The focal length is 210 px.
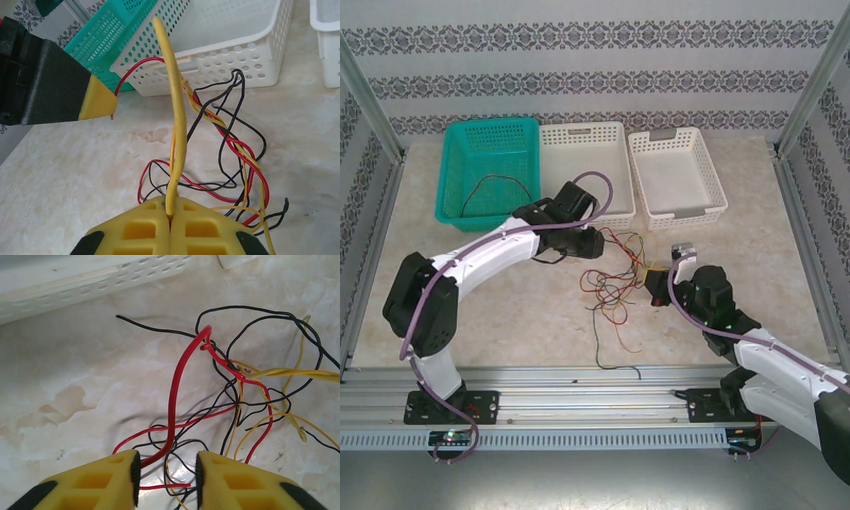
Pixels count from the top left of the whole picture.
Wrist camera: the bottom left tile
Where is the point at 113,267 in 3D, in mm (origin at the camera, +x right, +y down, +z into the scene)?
(-32, -70, 124)

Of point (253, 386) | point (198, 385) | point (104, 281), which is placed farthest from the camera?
point (253, 386)

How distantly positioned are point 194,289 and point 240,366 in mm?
99

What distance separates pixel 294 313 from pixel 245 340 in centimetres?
8.5

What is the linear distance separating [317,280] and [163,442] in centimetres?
29.0

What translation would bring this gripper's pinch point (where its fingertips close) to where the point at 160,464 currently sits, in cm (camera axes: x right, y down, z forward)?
(-0.7, 4.6, 11.6)

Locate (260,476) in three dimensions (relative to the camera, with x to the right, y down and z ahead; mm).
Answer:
(31, 30, 67)

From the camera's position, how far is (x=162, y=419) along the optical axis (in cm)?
21.0

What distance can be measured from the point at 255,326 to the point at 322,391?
13.5 centimetres

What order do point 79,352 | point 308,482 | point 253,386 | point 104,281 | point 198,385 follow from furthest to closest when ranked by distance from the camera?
1. point 308,482
2. point 253,386
3. point 198,385
4. point 79,352
5. point 104,281

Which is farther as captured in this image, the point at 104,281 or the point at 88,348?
the point at 88,348

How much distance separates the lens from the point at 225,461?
0.259 feet

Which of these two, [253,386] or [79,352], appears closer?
[79,352]

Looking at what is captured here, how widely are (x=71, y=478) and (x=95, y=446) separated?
0.132 metres

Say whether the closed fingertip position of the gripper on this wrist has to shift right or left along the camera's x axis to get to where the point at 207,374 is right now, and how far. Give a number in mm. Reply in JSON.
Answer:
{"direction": "right", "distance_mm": 43}

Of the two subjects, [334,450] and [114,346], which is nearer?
[114,346]

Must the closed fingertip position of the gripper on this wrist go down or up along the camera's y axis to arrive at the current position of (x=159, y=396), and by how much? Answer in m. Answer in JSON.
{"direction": "up", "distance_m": 0.022}

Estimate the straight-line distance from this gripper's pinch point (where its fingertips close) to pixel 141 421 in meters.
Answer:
0.113

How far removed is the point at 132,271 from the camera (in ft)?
0.524

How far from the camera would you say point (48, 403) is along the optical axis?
179mm

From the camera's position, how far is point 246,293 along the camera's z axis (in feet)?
0.789

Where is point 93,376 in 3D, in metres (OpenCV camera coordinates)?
(-0.067, -0.007, 0.190)

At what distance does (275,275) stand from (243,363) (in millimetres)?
120

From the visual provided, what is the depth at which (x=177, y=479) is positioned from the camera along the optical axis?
0.705ft

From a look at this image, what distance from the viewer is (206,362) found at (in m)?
0.225

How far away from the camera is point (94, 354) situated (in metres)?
0.190

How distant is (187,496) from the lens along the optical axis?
218 millimetres
